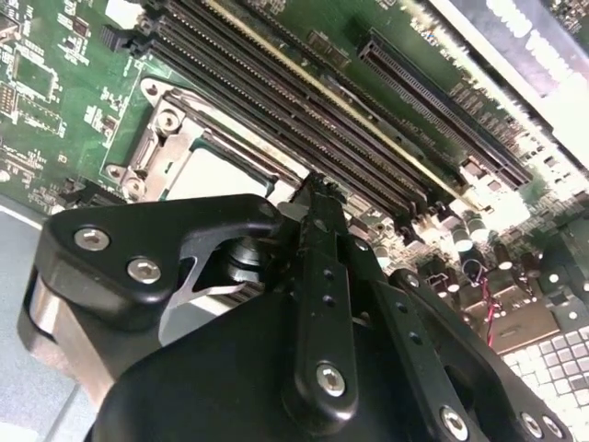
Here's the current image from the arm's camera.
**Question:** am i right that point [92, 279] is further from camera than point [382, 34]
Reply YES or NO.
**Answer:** NO

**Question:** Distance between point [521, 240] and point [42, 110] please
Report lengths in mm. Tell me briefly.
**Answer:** The Euclidean distance from point [521, 240] to point [42, 110] measures 240 millimetres.

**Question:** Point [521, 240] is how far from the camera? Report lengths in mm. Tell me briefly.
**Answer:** Point [521, 240] sits 183 millimetres from the camera.

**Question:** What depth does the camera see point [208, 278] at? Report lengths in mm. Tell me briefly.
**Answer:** The camera sees point [208, 278] at a depth of 104 millimetres.

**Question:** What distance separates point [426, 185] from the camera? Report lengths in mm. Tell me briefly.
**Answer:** In camera coordinates, point [426, 185] has a depth of 163 millimetres.

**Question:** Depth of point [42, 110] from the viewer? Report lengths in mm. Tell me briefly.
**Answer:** The z-distance from the camera to point [42, 110] is 168 millimetres.

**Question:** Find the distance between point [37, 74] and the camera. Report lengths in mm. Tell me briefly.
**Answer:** The estimated depth of point [37, 74] from the camera is 156 millimetres.

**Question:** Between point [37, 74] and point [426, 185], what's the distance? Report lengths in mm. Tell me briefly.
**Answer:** The estimated distance from point [426, 185] to point [37, 74] is 177 millimetres.

